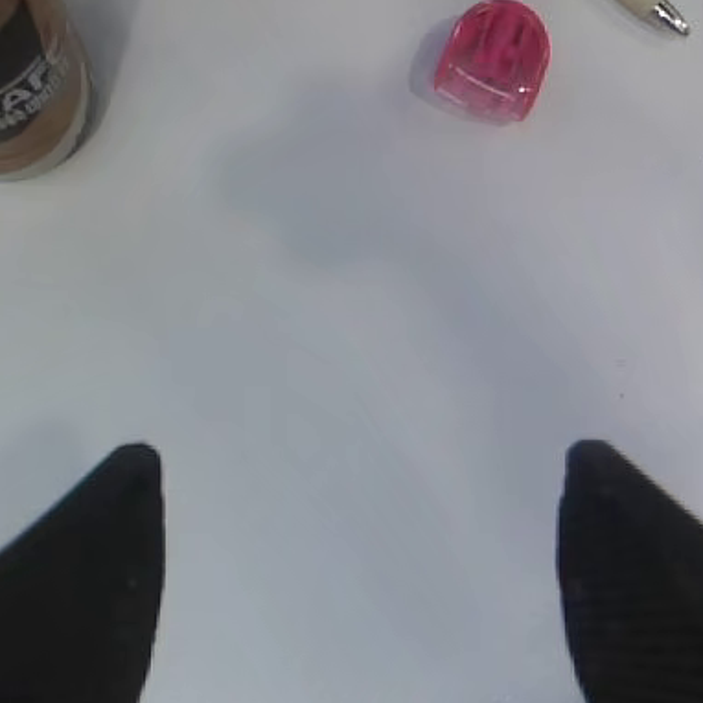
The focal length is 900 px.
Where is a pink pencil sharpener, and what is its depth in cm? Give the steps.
Pixel: (495, 59)
Edges: (471, 115), (522, 4)
Size in the image = √((522 − 471)² + (115 − 4)²) = 122 px
True size ≈ 4.2 cm
Depth = focal length × true size / size in the image = 900 × 4.2 / 122 = 31.0 cm
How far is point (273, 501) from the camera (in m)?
0.30
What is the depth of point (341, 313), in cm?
31.1
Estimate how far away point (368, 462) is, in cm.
30.1
